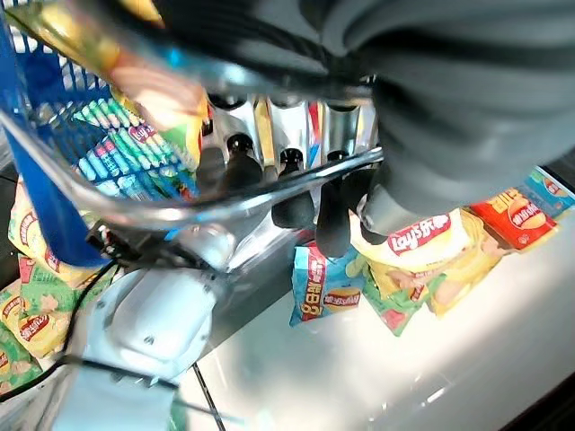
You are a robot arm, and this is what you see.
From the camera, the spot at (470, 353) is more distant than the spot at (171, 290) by 36.6 cm.
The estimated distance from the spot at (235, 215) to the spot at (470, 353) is 61.3 cm.
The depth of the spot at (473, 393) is 52.4 cm.
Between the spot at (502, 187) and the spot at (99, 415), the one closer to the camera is the spot at (502, 187).
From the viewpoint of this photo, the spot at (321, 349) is 55.8 cm away.
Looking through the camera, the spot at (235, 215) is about 9.5 cm away.
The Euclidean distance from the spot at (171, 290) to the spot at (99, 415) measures 6.9 cm.
